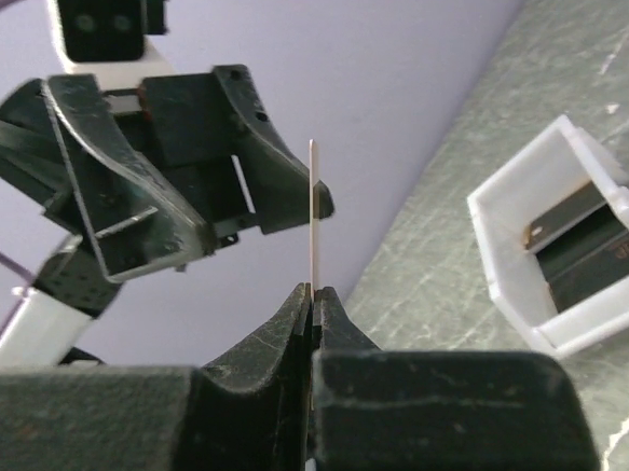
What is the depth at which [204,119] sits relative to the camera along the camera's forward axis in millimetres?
243

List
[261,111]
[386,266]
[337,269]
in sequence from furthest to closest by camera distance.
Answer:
[337,269] > [386,266] > [261,111]

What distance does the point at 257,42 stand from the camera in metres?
0.68

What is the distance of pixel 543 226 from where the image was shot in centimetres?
41.0

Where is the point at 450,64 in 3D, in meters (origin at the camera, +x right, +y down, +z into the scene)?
(0.241, -0.304, 0.741)

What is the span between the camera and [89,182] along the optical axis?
0.20 metres

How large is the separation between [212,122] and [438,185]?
1.660 feet

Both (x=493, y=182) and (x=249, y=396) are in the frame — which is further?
(x=493, y=182)

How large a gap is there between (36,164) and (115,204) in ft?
0.35

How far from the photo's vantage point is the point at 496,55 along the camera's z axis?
2.355ft

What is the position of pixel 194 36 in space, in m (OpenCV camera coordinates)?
(-0.183, -0.305, 0.657)

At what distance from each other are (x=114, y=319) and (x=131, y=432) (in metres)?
0.77

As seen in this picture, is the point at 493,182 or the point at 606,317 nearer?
the point at 606,317

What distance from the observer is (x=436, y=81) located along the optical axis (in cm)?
74.3

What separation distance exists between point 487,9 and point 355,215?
16.94 inches

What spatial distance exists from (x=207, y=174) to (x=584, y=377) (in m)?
0.32

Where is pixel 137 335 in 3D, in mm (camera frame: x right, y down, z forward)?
(-301, 171, 731)

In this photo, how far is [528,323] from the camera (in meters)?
0.33

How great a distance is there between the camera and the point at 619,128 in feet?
1.34

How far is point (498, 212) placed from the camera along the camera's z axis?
0.43 metres

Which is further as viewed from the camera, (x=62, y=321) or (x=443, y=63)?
(x=443, y=63)

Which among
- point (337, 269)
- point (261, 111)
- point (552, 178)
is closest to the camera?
point (261, 111)

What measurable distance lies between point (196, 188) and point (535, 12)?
0.69m
